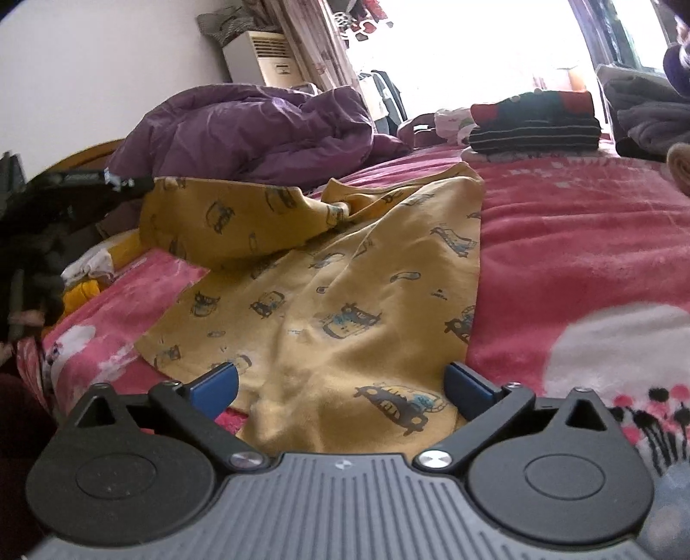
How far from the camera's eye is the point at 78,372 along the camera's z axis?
0.240 metres

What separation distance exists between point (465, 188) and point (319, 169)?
56.5 cm

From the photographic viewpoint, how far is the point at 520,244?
0.632 feet

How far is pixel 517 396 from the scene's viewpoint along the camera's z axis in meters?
0.079

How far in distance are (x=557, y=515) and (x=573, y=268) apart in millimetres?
162

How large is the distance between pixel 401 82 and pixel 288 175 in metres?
2.905

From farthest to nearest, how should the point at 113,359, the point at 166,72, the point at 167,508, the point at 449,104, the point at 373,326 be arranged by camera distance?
1. the point at 449,104
2. the point at 166,72
3. the point at 113,359
4. the point at 373,326
5. the point at 167,508

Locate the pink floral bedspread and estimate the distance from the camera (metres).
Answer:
(582, 241), 0.166 metres

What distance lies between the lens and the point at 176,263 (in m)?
0.515

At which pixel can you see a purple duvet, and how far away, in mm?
(259,125), 767 mm

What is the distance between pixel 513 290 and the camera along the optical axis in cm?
16.2

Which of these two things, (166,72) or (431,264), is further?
(166,72)

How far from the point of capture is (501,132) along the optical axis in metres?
0.370

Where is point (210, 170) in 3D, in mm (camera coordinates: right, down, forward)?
(-359, -333, 794)

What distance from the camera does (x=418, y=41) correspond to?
252.1 cm

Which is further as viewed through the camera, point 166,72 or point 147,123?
point 166,72

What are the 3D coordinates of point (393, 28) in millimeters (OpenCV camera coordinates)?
(564, -2762, 2509)

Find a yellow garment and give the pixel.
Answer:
(345, 302)

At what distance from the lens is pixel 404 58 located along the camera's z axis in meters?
2.672

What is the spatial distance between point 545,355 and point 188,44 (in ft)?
8.416
